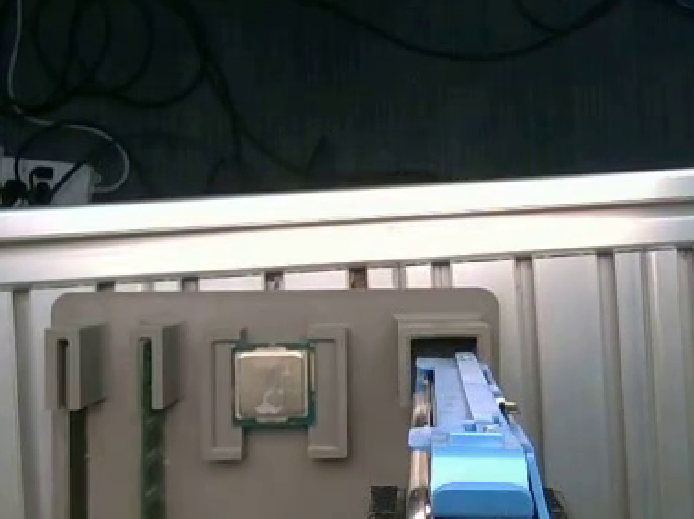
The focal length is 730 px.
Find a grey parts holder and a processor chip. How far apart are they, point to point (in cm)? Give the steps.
Grey parts holder: at (171, 490), depth ≈ 33.2 cm
Processor chip: at (274, 375), depth ≈ 32.3 cm
Offset in the image plane ≈ 7.4 cm
Depth offset = 33.2 - 32.3 = 0.9 cm
Distance = √(offset in the image plane² + depth offset²) = √(7.4² + 0.9²) = 7.5 cm
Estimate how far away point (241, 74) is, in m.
1.168
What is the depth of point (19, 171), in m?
1.140
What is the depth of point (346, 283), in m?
0.344
